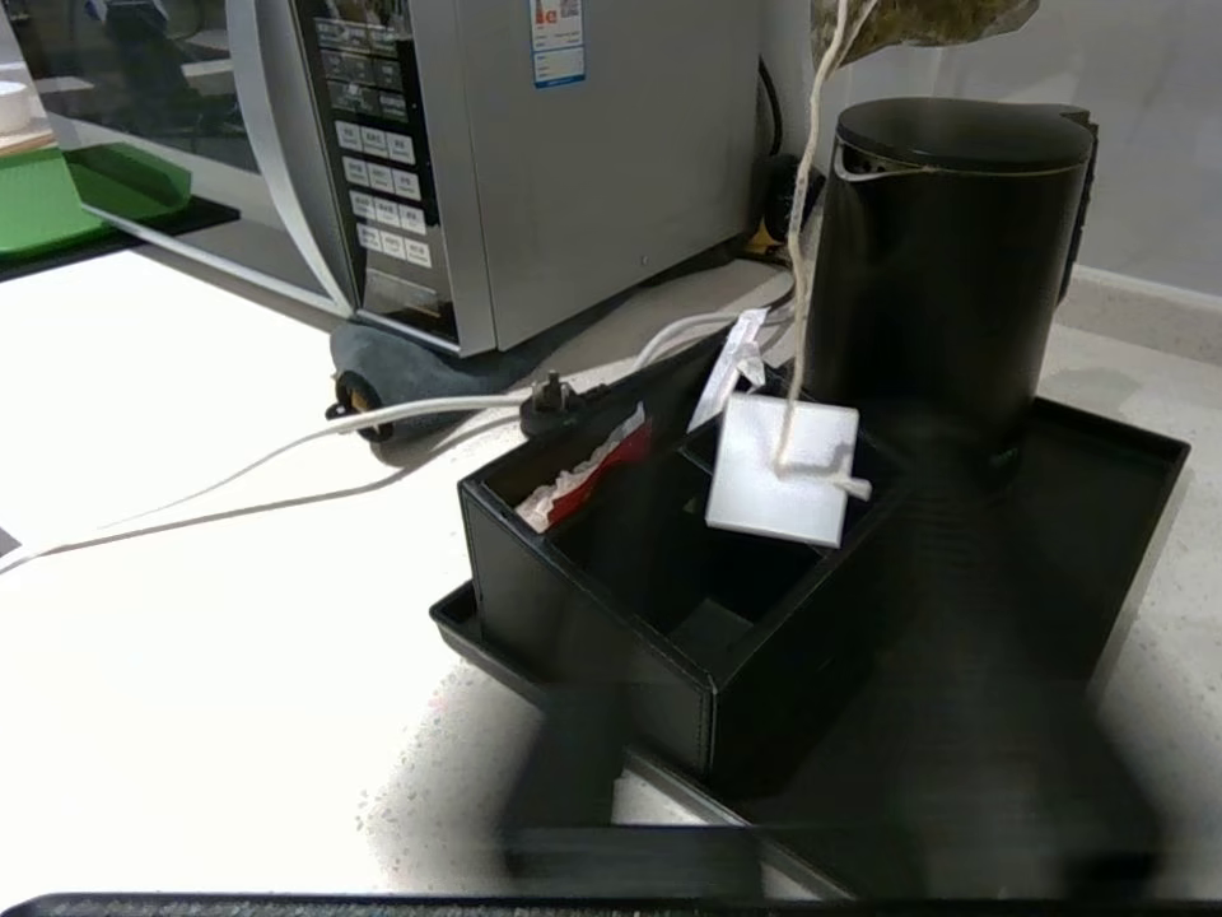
### Would a small pan to the left move the kettle closer to the edge of the picture?
yes

### Sweeping your gaze from the left side of the picture, which of the kettle or the white tag at <738, 364> would you notice later?
the kettle

